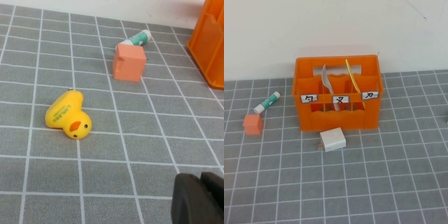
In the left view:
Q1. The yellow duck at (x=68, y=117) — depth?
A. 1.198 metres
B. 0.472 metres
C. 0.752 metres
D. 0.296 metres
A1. D.

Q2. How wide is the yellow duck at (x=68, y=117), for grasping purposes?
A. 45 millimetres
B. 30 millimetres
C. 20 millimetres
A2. A.

